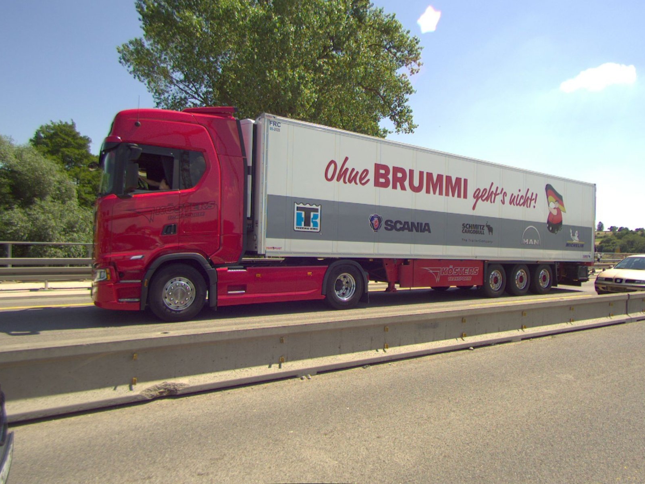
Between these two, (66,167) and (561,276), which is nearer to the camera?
(561,276)

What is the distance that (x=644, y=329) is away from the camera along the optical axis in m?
7.55

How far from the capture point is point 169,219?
7.24 m

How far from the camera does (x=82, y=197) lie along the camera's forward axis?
53518 millimetres

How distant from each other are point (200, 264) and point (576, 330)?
7.02 meters

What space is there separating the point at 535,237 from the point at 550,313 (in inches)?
270

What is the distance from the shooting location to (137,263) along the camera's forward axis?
700 cm

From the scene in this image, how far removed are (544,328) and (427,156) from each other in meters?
5.22

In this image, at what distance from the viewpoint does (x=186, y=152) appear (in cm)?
747

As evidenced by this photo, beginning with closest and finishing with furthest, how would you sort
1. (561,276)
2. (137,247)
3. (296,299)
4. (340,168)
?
(137,247), (340,168), (296,299), (561,276)

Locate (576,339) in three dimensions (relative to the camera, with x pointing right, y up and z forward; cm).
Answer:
(414, -153, 655)

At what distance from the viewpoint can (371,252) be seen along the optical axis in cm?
967

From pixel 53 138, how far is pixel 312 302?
53.8 m

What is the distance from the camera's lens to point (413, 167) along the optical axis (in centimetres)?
1024

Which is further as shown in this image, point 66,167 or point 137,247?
point 66,167

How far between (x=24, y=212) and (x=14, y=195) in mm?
13999

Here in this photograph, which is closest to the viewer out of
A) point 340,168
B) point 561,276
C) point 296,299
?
point 340,168

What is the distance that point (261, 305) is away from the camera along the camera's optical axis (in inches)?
347

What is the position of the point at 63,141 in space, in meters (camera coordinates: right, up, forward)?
(-32.75, 12.15, 49.64)

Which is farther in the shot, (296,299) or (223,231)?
(296,299)

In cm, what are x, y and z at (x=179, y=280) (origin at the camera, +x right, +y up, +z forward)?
(-270, -71, 746)

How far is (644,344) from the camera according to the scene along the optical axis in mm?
6333

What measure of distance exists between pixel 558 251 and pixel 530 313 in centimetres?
861
